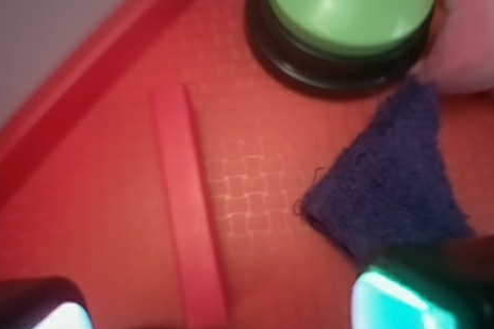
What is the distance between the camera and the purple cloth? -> I'd say 13.9 cm.
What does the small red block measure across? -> It's about 1.4 cm across.
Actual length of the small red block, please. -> About 9.1 cm, I think.
